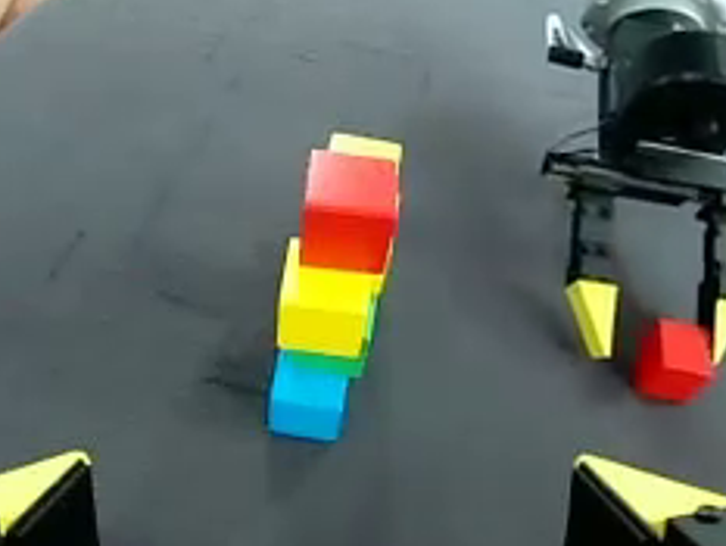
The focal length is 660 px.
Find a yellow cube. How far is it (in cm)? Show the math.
Location: (322, 304)
Edges: (281, 291), (368, 316)
Span in the image = sqrt((368 - 281)^2 + (316 - 291)^2) = 91 px
Physical span ≈ 3.1 cm
Depth = focal length * physical span / span in the image = 660 * 3.1 / 91 = 22.5 cm
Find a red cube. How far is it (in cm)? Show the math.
Location: (350, 188)
Edges: (343, 270), (357, 158)
Span in the image = sqrt((357 - 343)^2 + (270 - 158)^2) = 113 px
Physical span ≈ 3.8 cm
Depth = focal length * physical span / span in the image = 660 * 3.8 / 113 = 22.2 cm
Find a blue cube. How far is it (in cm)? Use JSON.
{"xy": [310, 397], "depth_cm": 26.0}
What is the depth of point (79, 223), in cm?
35.3
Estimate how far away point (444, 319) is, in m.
0.33
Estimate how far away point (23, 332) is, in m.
0.30
